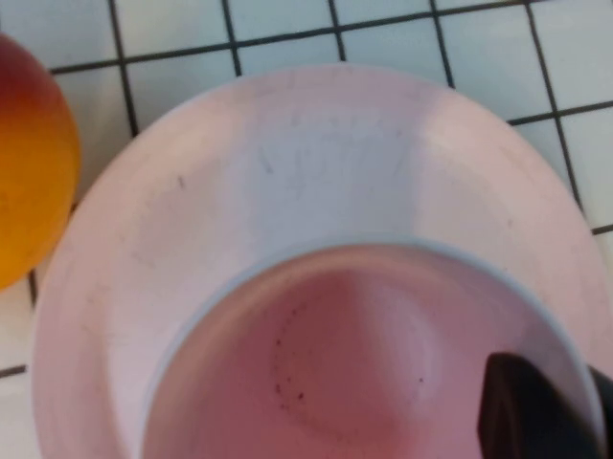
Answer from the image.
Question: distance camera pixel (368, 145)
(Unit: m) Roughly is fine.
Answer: 0.21 m.

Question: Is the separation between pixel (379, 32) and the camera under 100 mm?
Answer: No.

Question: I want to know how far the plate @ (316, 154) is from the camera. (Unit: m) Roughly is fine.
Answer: 0.21 m.

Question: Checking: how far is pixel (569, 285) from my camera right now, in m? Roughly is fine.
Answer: 0.21 m.

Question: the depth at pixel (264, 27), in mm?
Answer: 221 mm.

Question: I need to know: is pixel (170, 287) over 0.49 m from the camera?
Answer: No.

